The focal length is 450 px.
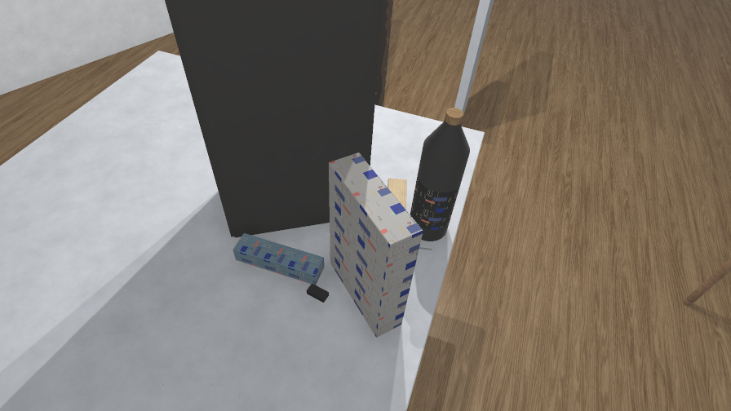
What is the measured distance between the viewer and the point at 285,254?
35.17 inches

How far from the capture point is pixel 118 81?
1.33 meters

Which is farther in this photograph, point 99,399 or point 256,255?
point 256,255

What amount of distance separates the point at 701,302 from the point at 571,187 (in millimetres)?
679

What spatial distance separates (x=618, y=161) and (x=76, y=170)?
7.489 ft

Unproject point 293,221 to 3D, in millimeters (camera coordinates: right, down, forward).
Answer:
(-157, 35, 968)

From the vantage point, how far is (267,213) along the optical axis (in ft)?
3.05

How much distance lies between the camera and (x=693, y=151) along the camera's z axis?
91.21 inches

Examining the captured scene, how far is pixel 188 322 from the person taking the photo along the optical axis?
824 millimetres

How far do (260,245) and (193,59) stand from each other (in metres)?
0.39

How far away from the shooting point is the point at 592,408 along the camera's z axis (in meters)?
1.41

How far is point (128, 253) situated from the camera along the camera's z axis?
920mm

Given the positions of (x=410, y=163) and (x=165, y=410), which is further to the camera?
(x=410, y=163)

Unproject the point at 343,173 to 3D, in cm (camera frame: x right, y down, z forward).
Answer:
(-3.4, -5.1, 70.3)

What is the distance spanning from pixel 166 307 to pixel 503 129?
197.5cm

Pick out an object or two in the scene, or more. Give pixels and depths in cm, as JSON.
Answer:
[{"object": "bottle", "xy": [440, 176], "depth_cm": 83.5}, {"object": "box", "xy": [371, 242], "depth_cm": 67.2}, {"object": "block", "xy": [317, 293], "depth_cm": 86.4}]

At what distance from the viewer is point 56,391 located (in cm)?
73.1

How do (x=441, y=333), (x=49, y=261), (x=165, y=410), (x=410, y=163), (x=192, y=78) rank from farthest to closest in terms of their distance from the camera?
1. (x=441, y=333)
2. (x=410, y=163)
3. (x=49, y=261)
4. (x=165, y=410)
5. (x=192, y=78)
